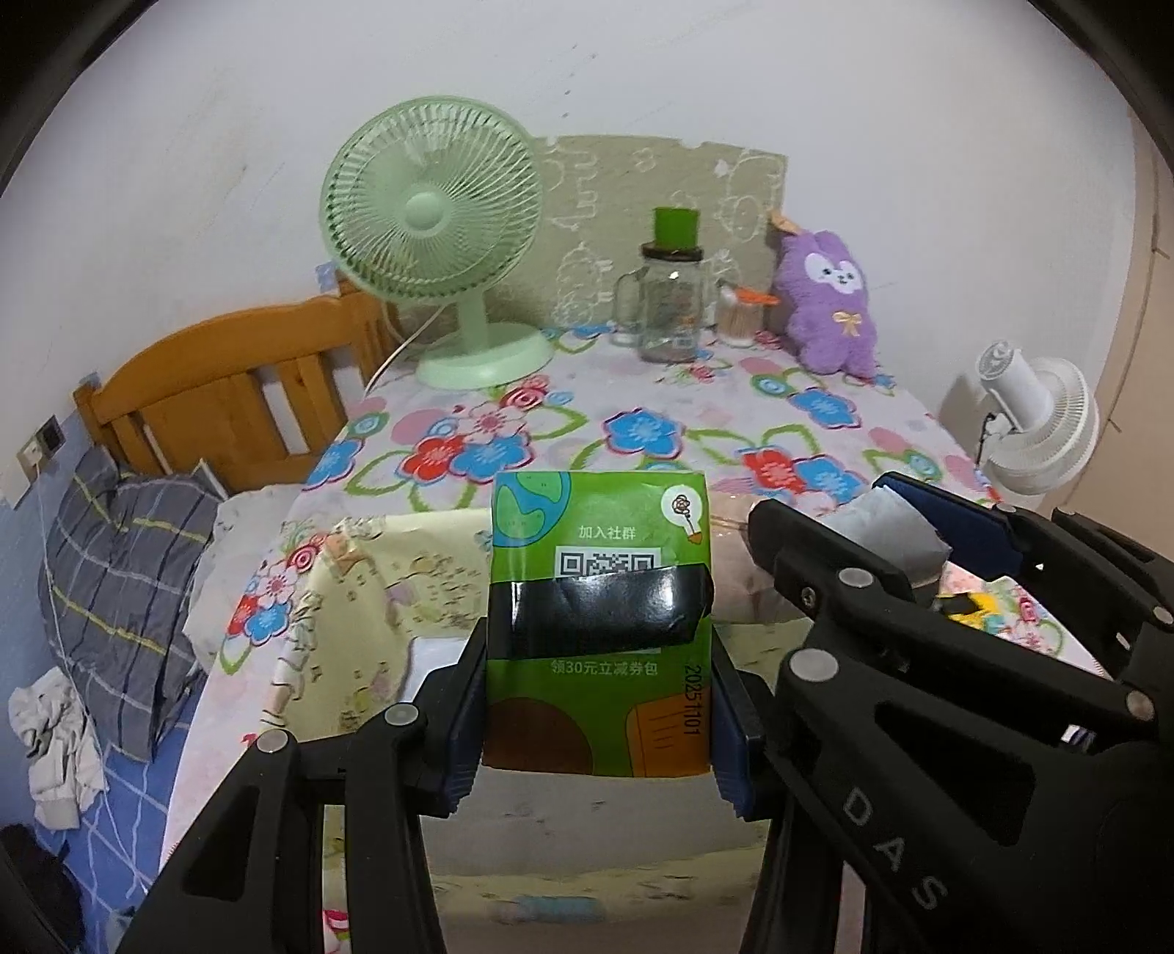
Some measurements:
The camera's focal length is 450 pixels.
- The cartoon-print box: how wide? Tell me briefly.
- 0.050 m or so.
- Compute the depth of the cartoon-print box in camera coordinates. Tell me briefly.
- 0.099 m.
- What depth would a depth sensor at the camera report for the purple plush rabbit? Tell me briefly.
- Estimated at 0.484 m.
